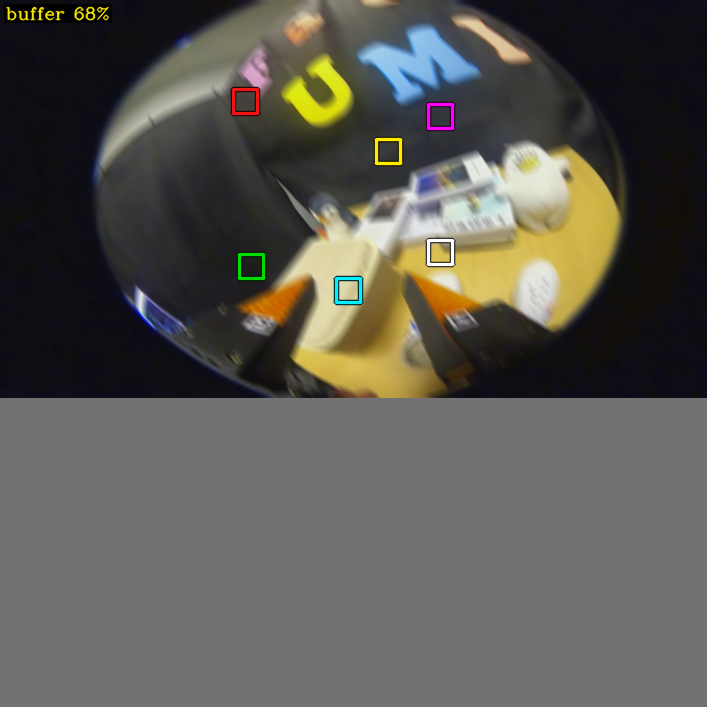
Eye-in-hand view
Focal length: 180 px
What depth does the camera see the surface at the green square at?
The range from the camera to the surface at the green square is 0.934 m.

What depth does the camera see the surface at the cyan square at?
In camera coordinates, the surface at the cyan square has a depth of 0.270 m.

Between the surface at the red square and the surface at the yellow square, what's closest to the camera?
In this photo, of the surface at the red square and the surface at the yellow square, the one closer to the camera is the surface at the yellow square.

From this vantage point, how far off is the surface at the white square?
The surface at the white square appears at a camera distance of 0.410 m.

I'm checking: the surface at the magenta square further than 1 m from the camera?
no

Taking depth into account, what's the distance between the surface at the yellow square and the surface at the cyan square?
The surface at the yellow square and the surface at the cyan square sit about 0.645 m from each other.

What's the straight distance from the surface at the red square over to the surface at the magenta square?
The surface at the red square and the surface at the magenta square sit about 1.194 m from each other.

